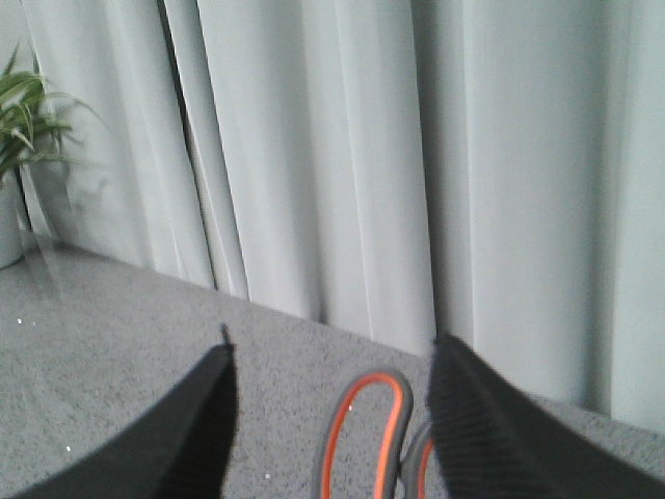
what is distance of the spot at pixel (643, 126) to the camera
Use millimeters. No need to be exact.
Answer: Around 348 mm.
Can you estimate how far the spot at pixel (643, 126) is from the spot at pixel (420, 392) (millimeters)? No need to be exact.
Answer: Around 276 mm.
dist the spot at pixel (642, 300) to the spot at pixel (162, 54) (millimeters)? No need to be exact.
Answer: Around 577 mm.
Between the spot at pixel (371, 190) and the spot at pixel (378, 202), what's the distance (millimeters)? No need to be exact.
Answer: Around 13 mm.
